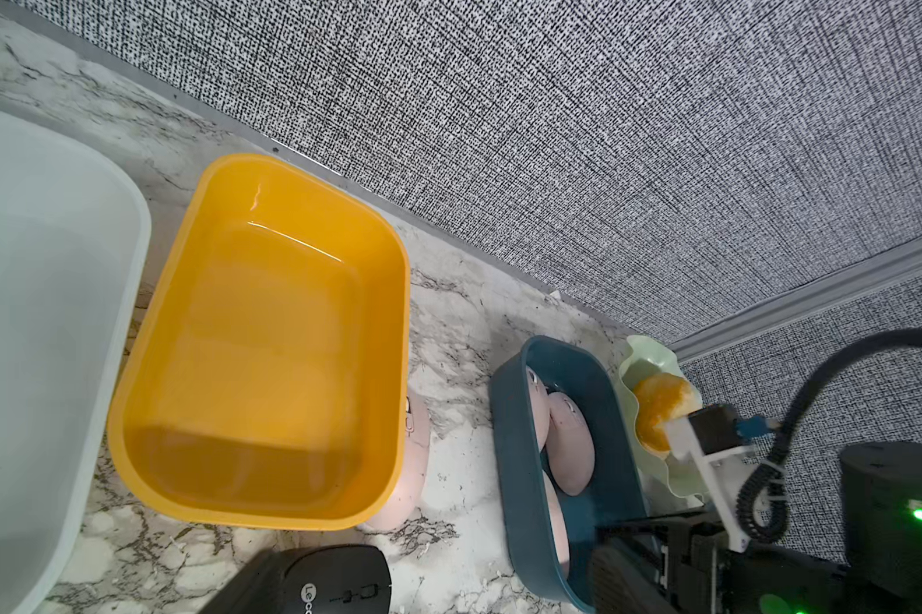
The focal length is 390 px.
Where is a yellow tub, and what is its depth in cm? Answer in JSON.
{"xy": [260, 405], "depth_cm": 28.2}
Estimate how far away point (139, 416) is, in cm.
22.5
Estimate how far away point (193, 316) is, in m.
0.278
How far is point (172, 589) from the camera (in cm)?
22.1
